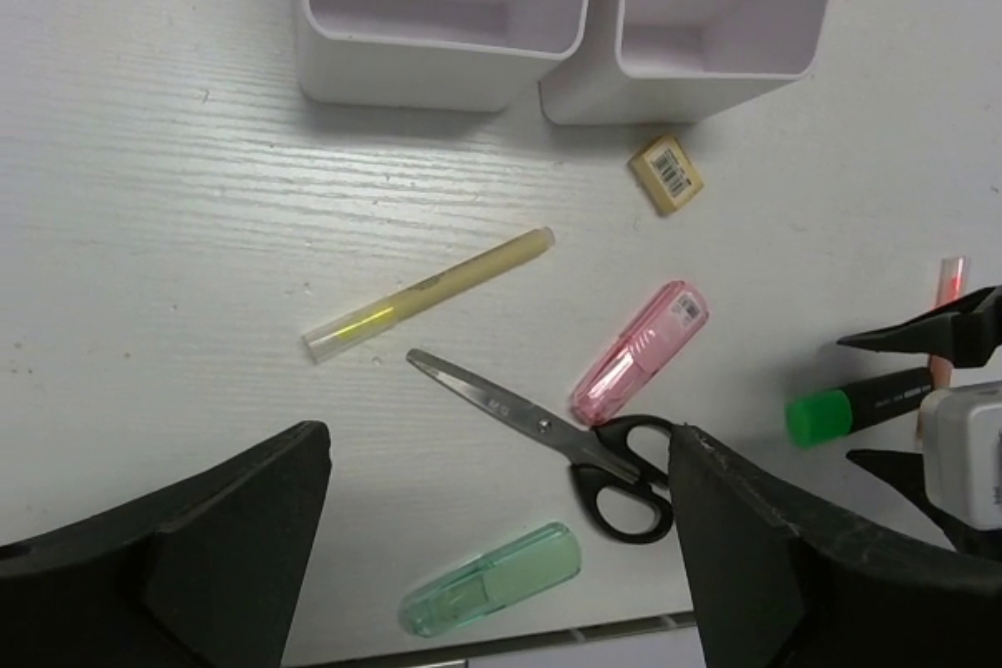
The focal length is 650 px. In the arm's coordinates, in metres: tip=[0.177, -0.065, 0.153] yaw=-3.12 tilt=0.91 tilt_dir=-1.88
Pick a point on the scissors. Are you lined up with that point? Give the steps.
Scissors: pixel (604, 459)
Going straight down, the gripper lands at: (381, 391)
Error right in the picture ≈ 0.107 m
Error up in the picture ≈ -0.036 m
Picture right, in the arm's axes = (cos(yaw), sin(yaw)) = (cos(-3.12), sin(-3.12)) = (-1.000, -0.022)
Picture up, in the arm's axes = (-sin(yaw), cos(yaw)) = (0.022, -1.000)
Move = error right × picture right + error up × picture up = 0.107 × (-1.000, -0.022) + (-0.036) × (0.022, -1.000) = (-0.108, 0.034) m
New position = tip + move = (0.177, -0.065) + (-0.108, 0.034) = (0.069, -0.031) m
Distance to move = √((-0.108)² + 0.034²) = 0.113 m
Lined up (within 0.02 m)? 0.113 ≥ 0.02, so no
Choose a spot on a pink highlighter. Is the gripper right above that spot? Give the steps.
Pink highlighter: pixel (677, 309)
Going straight down, the gripper lands at: (381, 391)
Error right in the picture ≈ 0.142 m
Error up in the picture ≈ 0.037 m
Picture right, in the arm's axes = (cos(yaw), sin(yaw)) = (cos(-3.12), sin(-3.12)) = (-1.000, -0.022)
Picture up, in the arm's axes = (-sin(yaw), cos(yaw)) = (0.022, -1.000)
Move = error right × picture right + error up × picture up = 0.142 × (-1.000, -0.022) + 0.037 × (0.022, -1.000) = (-0.141, -0.040) m
New position = tip + move = (0.177, -0.065) + (-0.141, -0.040) = (0.036, -0.105) m
Distance to move = √((-0.141)² + (-0.040)²) = 0.147 m
Lined up (within 0.02 m)? 0.147 ≥ 0.02, so no
